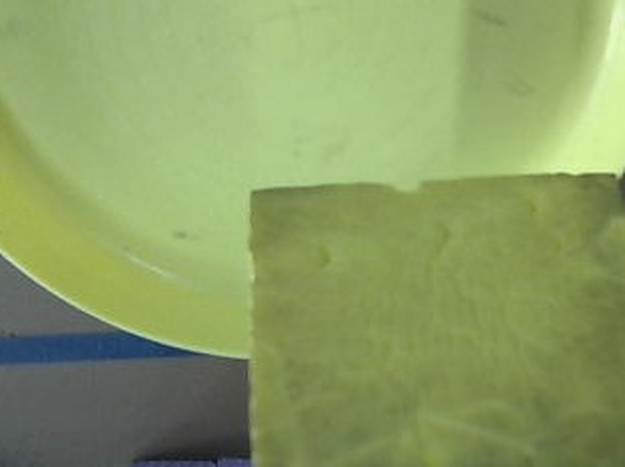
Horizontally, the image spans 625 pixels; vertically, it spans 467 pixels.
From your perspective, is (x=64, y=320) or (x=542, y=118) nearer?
(x=542, y=118)

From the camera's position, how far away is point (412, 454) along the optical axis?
0.375 ft

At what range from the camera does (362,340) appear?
0.127m

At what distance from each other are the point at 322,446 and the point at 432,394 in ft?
0.051

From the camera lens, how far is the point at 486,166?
24.9cm

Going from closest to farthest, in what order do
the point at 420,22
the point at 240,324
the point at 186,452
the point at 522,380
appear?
the point at 522,380 → the point at 420,22 → the point at 240,324 → the point at 186,452

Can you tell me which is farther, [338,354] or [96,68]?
[96,68]

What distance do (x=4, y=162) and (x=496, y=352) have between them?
159 millimetres

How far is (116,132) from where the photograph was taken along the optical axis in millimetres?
243

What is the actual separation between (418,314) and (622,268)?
31 mm

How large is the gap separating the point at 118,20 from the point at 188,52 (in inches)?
0.72

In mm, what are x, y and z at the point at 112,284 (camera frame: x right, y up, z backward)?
(-53, -13, -253)

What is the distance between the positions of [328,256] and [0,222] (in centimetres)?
12.8

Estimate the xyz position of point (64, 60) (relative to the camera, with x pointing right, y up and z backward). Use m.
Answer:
(-0.061, 0.043, -0.232)

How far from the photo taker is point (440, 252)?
13.8 cm

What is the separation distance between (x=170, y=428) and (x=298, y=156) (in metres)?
0.103

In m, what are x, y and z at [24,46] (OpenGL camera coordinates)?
(-0.070, 0.046, -0.230)

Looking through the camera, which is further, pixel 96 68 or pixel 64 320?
pixel 64 320

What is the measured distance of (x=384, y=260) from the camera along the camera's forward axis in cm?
13.7

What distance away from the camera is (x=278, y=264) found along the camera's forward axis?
0.138m

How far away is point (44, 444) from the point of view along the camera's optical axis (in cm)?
30.0

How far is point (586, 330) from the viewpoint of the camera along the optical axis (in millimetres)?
125

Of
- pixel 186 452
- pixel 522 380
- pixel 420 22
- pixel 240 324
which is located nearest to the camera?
pixel 522 380
